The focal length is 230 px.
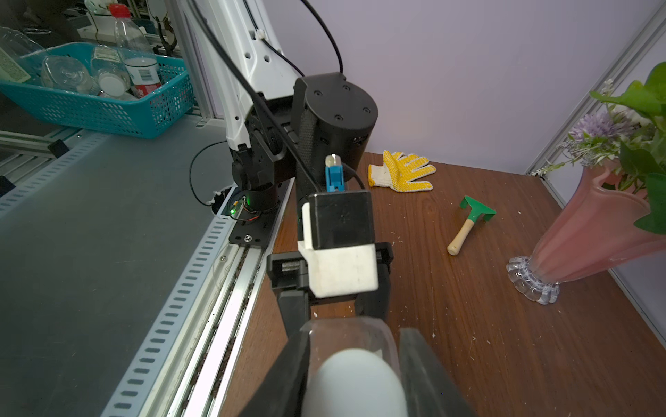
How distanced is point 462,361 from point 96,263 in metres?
0.60

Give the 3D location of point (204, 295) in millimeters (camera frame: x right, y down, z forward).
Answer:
(-205, 130, 384)

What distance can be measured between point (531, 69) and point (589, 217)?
0.42 m

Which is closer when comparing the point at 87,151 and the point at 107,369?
the point at 107,369

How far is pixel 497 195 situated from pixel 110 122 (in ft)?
3.30

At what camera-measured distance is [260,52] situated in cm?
25.7

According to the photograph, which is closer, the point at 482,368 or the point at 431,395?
the point at 431,395

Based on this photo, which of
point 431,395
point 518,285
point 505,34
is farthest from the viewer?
point 505,34

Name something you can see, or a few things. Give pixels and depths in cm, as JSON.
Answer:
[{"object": "cap", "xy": [354, 382], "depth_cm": 7.0}]

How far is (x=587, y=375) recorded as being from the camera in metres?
0.34

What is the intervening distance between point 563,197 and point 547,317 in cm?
39.5

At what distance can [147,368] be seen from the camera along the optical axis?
1.047 ft

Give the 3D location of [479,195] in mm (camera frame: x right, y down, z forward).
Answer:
(390, -33, 603)

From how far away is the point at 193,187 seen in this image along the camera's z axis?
541 millimetres

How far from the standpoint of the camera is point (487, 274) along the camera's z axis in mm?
446

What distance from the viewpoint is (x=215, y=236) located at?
0.46m

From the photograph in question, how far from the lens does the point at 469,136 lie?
657 mm

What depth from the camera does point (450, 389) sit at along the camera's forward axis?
2.45 inches
